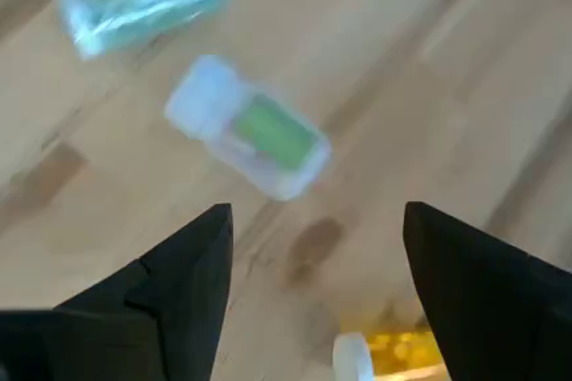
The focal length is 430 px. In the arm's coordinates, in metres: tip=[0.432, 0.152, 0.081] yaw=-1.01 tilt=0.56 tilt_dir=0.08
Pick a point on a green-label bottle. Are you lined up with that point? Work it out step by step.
Green-label bottle: pixel (248, 144)
Spot straight below the gripper: (255, 212)
Gap right in the image ≈ -0.010 m
Gap up in the image ≈ 0.026 m
Image right, in the arm's axes = (cos(yaw), sin(yaw)) = (cos(-1.01), sin(-1.01)) = (0.532, -0.847)
Image up, in the arm's axes = (-sin(yaw), cos(yaw)) = (0.847, 0.532)
Move = gap right × image right + gap up × image up = -0.010 × (0.532, -0.847) + 0.026 × (0.847, 0.532) = (0.017, 0.022) m
Goal = tip + move = (0.432, 0.152) + (0.017, 0.022) = (0.449, 0.174) m
Length of the move = √(0.017² + 0.022²) = 0.028 m
Lined up (within 0.02 m)? 0.028 ≥ 0.02, so no
